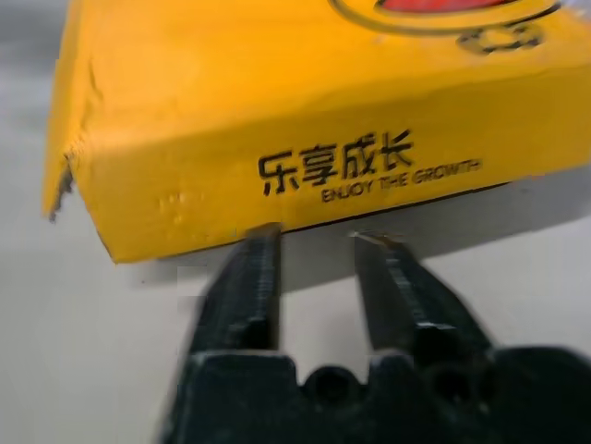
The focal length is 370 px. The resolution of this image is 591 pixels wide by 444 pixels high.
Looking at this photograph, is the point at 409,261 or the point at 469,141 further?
the point at 469,141

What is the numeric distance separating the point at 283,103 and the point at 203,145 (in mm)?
28

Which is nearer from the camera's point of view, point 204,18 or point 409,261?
point 409,261

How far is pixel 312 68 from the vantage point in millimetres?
121

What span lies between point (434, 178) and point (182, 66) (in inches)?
3.92

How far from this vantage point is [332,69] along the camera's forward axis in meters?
0.121

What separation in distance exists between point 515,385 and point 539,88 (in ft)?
0.376

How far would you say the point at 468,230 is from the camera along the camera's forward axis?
0.173 meters

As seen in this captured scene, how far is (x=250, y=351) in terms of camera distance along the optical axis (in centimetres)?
6.6

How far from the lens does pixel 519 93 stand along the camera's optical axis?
0.415 feet

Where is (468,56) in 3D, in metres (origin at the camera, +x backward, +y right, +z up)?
(-0.125, 0.061, 0.058)

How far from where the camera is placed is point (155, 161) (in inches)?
4.35

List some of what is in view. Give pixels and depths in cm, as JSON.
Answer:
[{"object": "lid wall", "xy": [370, 185], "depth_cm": 13.3}]

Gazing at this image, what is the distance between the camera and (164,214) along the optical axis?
122 mm

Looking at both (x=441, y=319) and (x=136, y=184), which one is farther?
(x=136, y=184)

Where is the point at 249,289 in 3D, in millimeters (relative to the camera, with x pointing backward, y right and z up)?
(-72, -8, -13)

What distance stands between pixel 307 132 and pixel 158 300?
96 mm

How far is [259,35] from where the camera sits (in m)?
0.132
